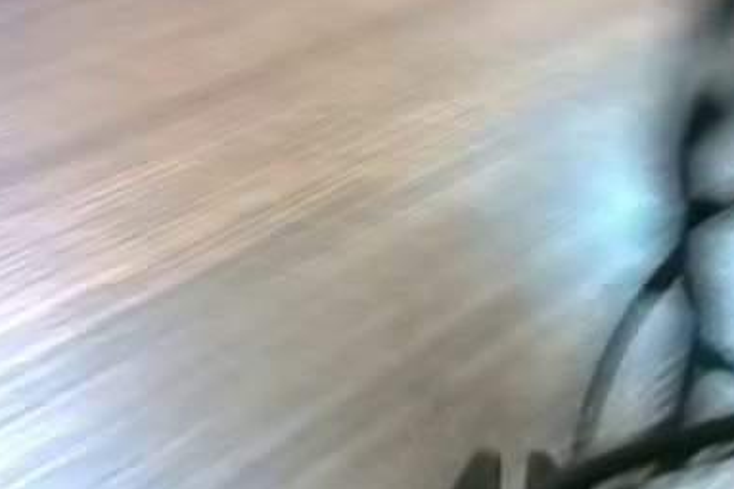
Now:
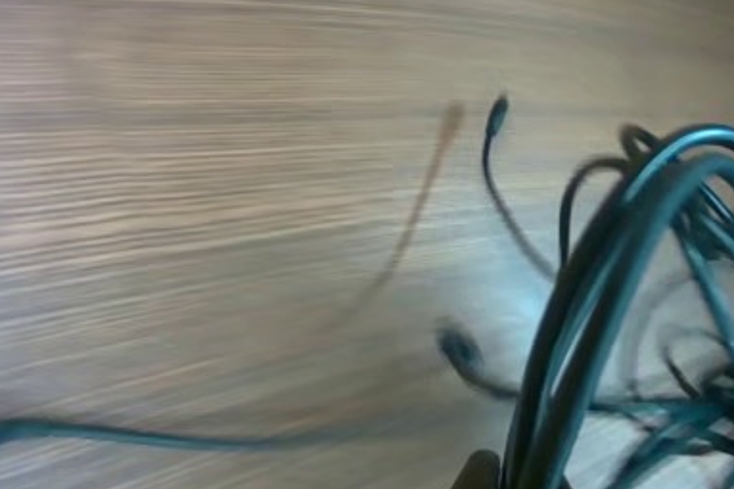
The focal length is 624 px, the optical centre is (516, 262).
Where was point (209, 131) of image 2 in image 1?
[123, 148]
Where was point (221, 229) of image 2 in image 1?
[177, 258]
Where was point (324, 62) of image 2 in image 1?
[235, 11]
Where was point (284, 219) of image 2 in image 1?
[249, 220]
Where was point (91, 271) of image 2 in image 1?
[42, 359]
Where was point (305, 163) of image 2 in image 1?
[252, 144]
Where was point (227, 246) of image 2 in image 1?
[190, 276]
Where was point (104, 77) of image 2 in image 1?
out of view
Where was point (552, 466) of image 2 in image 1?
on the gripper
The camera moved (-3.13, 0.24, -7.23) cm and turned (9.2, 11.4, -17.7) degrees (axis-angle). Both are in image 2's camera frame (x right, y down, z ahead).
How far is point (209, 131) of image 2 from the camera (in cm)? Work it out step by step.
In image 1: (123, 148)
Lens distortion: small
With the camera's turn undone = (123, 148) rotated by (-9.2, -11.4, 17.7) degrees = (-9, 91)
Disparity in x = -9 - 209 = -218 px
Pixels from centre = -9 - 516 = -525 px
Depth = (focal length * move right - pixels from centre * move ahead) / disparity = (624 * (-3.13) - (-525) * (-7.23)) / (-218) = (-1953.12 - 3795.75) / (-218) = -5748.87 / (-218) = 26.4 cm
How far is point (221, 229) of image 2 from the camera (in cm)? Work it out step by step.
In image 1: (177, 258)
Lens distortion: small
With the camera's turn undone = (177, 258) rotated by (-9.2, -11.4, 17.7) degrees = (1, 225)
Disparity in x = 1 - 221 = -220 px
Pixels from centre = 1 - 516 = -515 px
Depth = (focal length * move right - pixels from centre * move ahead) / disparity = (624 * (-3.13) - (-515) * (-7.23)) / (-220) = (-1953.12 - 3723.45) / (-220) = -5676.57 / (-220) = 25.8 cm
